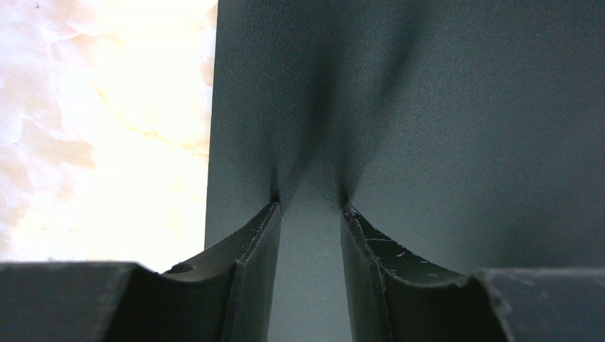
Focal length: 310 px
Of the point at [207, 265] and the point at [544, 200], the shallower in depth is the point at [207, 265].
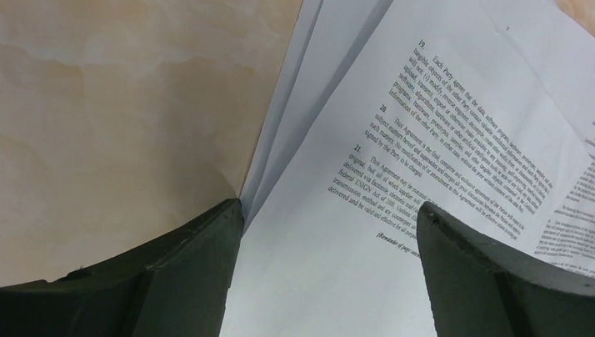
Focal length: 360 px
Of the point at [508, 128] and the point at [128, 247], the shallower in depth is the point at [128, 247].
